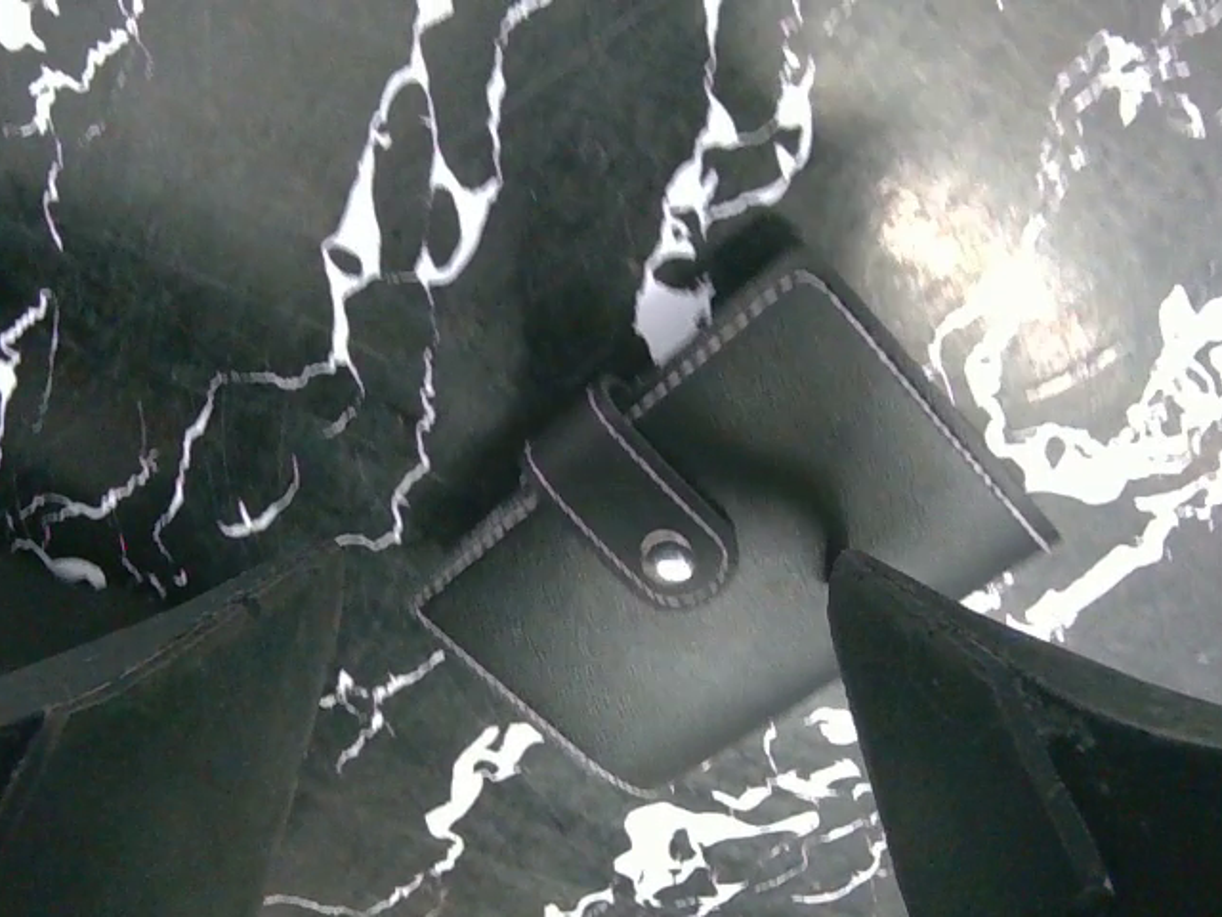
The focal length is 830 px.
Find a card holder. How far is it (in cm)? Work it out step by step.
Position in the image: (629, 597)
Edge pixels: (497, 689), (933, 390)
Size in the image = sqrt((933 - 497)^2 + (689 - 390)^2) = 529 px
Actual size ≈ 10.3 cm
Distance = focal length * actual size / size in the image = 830 * 10.3 / 529 = 16.2 cm
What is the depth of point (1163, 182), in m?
0.134
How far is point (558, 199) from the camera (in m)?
0.144
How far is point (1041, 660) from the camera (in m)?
0.093
